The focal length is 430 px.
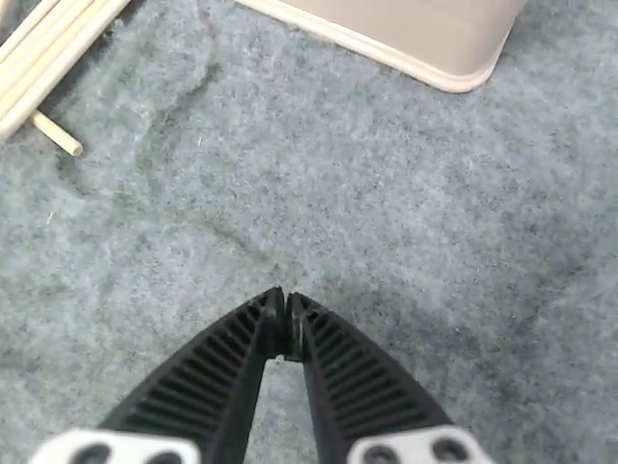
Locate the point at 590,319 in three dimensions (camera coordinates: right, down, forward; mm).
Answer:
(100, 32, 161)

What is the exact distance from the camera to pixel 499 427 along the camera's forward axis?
148mm

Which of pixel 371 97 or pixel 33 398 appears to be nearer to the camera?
pixel 33 398

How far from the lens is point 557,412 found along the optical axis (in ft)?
0.492

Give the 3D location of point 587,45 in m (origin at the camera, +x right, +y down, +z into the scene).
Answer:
(0.124, -0.086, 0.201)

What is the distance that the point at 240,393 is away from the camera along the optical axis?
9.2cm

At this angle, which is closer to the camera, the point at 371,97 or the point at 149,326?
the point at 149,326

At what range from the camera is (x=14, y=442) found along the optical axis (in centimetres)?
14.0

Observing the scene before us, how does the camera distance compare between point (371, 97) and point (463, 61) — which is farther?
point (371, 97)

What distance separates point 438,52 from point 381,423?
5.46 inches

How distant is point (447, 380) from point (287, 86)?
133 millimetres

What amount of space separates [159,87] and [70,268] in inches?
3.20

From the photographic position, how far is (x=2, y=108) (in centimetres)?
16.5

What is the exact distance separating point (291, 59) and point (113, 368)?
0.142m

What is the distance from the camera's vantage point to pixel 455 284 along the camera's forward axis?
0.539 feet

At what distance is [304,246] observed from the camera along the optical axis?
0.166 metres

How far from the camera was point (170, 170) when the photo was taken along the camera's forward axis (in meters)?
0.172
